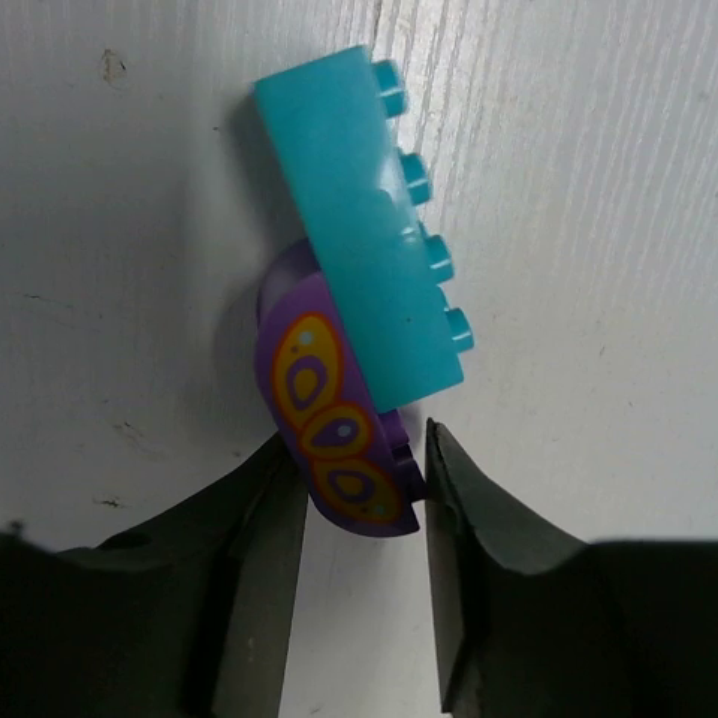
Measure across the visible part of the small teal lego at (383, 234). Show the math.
Real span ≈ 6.0 cm
Endpoints: (316, 61), (443, 387)
Span in pixels = √((443 − 316)² + (387 − 61)²) = 350 px
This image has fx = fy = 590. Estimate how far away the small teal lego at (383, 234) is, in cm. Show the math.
Depth = focal length × real span ÷ span in pixels = 590 × 6.0 ÷ 350 = 10.1 cm
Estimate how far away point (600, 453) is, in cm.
17.7
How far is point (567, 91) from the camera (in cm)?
13.2
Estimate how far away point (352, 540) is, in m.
0.169
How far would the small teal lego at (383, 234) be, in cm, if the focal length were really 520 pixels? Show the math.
Depth = focal length × real span ÷ span in pixels = 520 × 6.0 ÷ 350 = 8.9 cm
